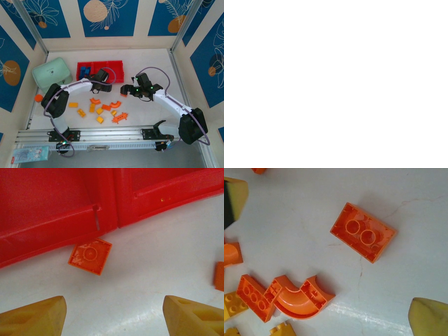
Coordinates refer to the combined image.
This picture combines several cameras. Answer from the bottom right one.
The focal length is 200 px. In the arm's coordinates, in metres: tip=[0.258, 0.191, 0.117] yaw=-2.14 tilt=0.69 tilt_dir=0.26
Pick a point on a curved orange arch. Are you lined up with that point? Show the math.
Curved orange arch: at (299, 299)
Spot straight below the gripper: (371, 270)
Offset right in the image ~ -0.076 m
Offset up in the image ~ -0.038 m
Image right, in the arm's axes = (cos(yaw), sin(yaw)) = (cos(-2.14), sin(-2.14)) = (-0.539, -0.842)
Image up, in the arm's axes = (-sin(yaw), cos(yaw)) = (0.842, -0.539)
Move = offset right * image right + offset up * image up = -0.076 * (-0.539, -0.842) + (-0.038) * (0.842, -0.539) = (0.009, 0.084) m
Goal = tip + move = (0.258, 0.191) + (0.009, 0.084) = (0.267, 0.275) m
Length of the move = sqrt(0.009**2 + 0.084**2) = 0.084 m
Lined up (within 0.02 m)? 0.084 >= 0.02, so no
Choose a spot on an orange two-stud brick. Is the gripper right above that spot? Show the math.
Orange two-stud brick: at (363, 232)
Spot straight below the gripper: (371, 270)
Offset right in the image ~ -0.002 m
Offset up in the image ~ 0.036 m
Image right, in the arm's axes = (cos(yaw), sin(yaw)) = (cos(-2.14), sin(-2.14)) = (-0.539, -0.842)
Image up, in the arm's axes = (-sin(yaw), cos(yaw)) = (0.842, -0.539)
Move = offset right * image right + offset up * image up = -0.002 * (-0.539, -0.842) + 0.036 * (0.842, -0.539) = (0.031, -0.018) m
Goal = tip + move = (0.258, 0.191) + (0.031, -0.018) = (0.289, 0.173) m
Length of the move = sqrt(0.031**2 + (-0.018)**2) = 0.036 m
Lined up (within 0.02 m)? 0.036 >= 0.02, so no
